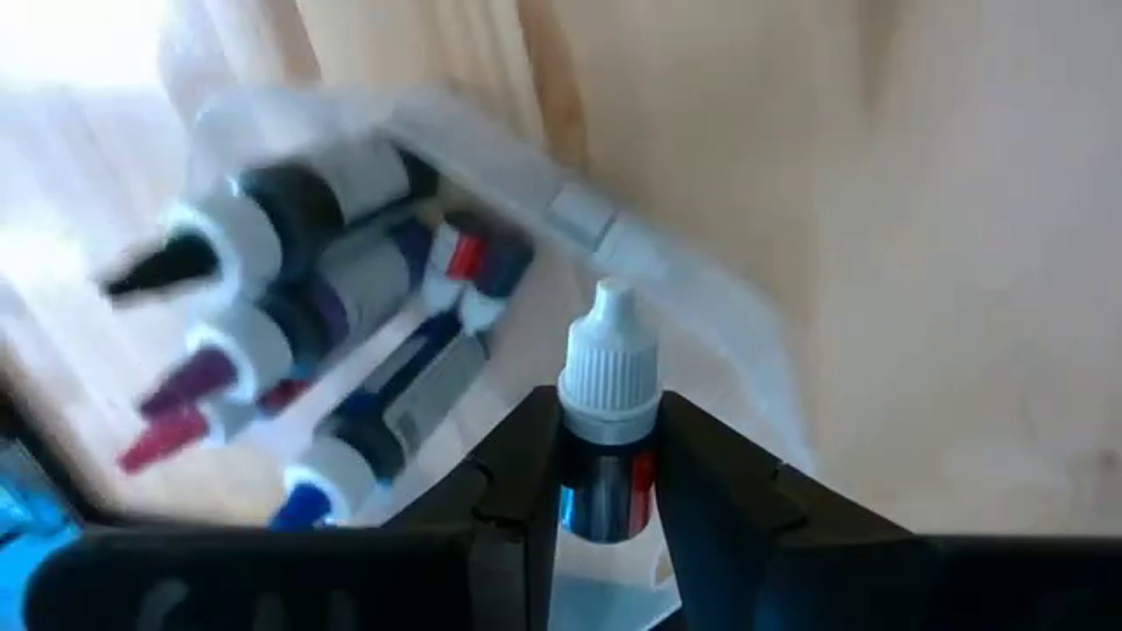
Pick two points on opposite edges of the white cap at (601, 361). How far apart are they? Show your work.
Physical size ≈ 1.4 cm
Opposite edges: (567, 361), (656, 361)
Apparent size = 656 - 567 = 89 px
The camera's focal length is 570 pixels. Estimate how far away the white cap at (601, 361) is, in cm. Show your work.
Distance from the camera = focal length × physical size / apparent size = 570 × 1.4 / 89 = 9.0 cm
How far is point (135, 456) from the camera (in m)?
0.16
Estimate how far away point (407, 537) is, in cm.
3.5
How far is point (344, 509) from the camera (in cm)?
17.4
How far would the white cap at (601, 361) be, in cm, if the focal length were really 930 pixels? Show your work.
Distance from the camera = focal length × physical size / apparent size = 930 × 1.4 / 89 = 14.6 cm
